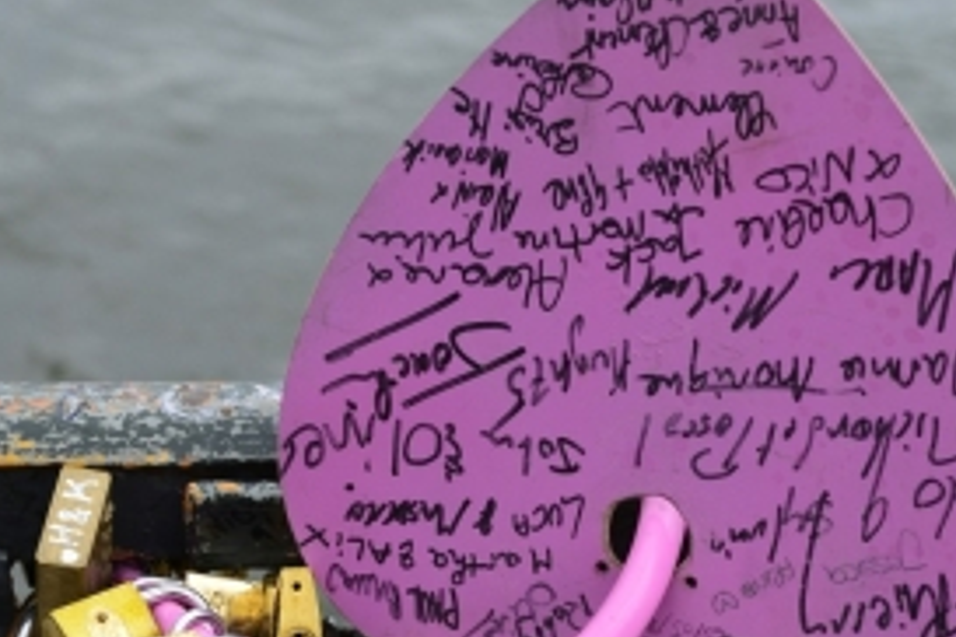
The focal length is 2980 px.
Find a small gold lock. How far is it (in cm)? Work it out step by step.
Position in the image: (75, 540)
Endpoints: (40, 621), (89, 467)
Size in the image = sqrt((89 - 40)^2 + (621 - 467)^2) = 162 px
Physical size: about 5.0 cm
Depth = focal length * physical size / size in the image = 2980 * 5.0 / 162 = 92.0 cm
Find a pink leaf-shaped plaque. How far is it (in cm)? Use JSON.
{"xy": [684, 365], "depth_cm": 83.4}
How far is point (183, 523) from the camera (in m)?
0.967
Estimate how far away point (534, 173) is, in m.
0.837
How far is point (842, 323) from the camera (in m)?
0.822
